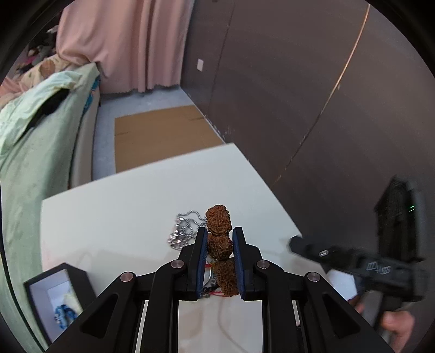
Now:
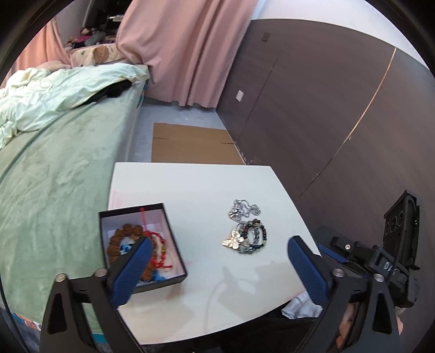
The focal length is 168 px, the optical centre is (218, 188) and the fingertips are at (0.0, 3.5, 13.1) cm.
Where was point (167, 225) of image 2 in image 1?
[72, 289]
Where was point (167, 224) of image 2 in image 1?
[72, 286]
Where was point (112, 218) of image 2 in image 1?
[39, 283]
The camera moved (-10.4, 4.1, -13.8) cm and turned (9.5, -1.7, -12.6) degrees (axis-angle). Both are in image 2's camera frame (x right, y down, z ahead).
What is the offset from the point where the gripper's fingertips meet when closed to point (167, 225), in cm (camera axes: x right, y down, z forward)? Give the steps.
Same point in image 1: (72, 289)
Lens distortion: too large to triangulate
Estimated depth ~ 23.1 cm
Right of the camera ~ -7.4 cm
Down from the camera ~ 5.4 cm
From the fingertips = (right, down, depth) - fingertips = (-7.4, 5.4, 23.1) - (0.0, 3.5, 13.1) = (-7.4, 1.9, 10.0) cm
Between the fingers? no
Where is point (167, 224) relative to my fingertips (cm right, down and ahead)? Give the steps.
Same point in image 1: (72, 286)
Lens distortion: too large to triangulate
Estimated depth ~ 23.1 cm
Right of the camera ~ -7.4 cm
Down from the camera ~ 5.2 cm
From the fingertips = (right, down, depth) - fingertips = (-7.4, 5.2, 23.1) - (0.0, 3.5, 13.1) = (-7.4, 1.7, 10.0) cm
Between the fingers? no
